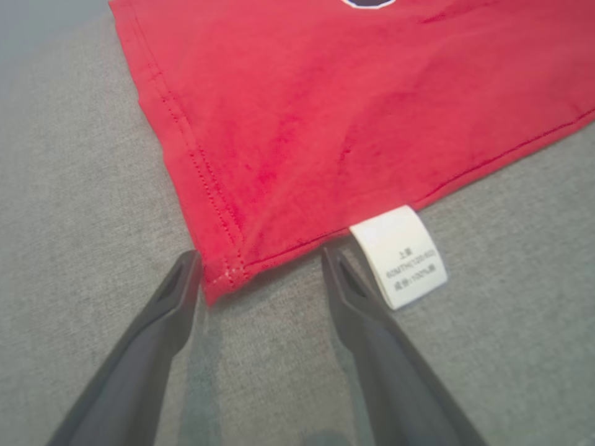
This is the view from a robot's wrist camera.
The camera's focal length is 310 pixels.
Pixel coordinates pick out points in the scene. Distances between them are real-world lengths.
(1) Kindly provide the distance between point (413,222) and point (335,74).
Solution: The distance is about 88 mm.
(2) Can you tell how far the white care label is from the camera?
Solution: 108 mm from the camera.
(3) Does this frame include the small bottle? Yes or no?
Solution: no
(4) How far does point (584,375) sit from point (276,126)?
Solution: ~145 mm
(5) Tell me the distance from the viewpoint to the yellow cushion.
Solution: I'd need a view that shows the yellow cushion, and this one doesn't.
